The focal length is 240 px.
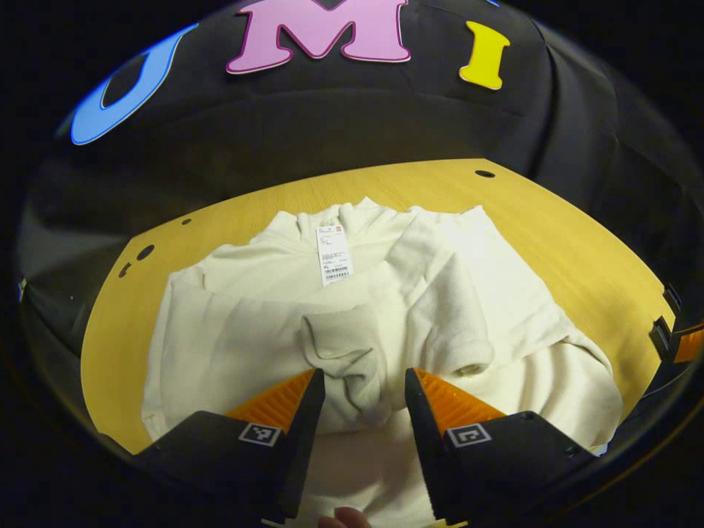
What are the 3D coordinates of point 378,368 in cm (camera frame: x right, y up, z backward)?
(1.9, -9.2, -16.4)

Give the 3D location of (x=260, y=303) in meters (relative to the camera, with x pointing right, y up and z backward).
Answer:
(-0.098, -0.048, -0.233)

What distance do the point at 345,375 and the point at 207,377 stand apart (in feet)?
0.416

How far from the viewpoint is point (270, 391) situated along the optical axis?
10.2 centimetres

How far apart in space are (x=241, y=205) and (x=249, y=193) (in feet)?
0.249

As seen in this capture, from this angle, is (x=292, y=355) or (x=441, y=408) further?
(x=292, y=355)

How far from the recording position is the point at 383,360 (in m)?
0.173

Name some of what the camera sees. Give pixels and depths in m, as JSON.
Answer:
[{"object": "cream fleece garment", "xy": [367, 308], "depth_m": 0.218}, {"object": "pale wooden table", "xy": [558, 227], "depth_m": 0.319}]

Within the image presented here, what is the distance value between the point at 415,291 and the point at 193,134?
1.744 feet

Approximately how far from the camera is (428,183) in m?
0.470

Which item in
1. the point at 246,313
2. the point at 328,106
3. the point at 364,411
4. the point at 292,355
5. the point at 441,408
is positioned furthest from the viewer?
the point at 328,106

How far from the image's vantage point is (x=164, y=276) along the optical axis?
1.066 feet

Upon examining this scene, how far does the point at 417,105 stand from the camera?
413 mm

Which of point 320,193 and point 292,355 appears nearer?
point 292,355

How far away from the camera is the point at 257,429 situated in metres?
0.062

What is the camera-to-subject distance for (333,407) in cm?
14.4

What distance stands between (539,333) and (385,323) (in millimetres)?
153

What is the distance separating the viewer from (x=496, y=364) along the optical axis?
15.5 cm
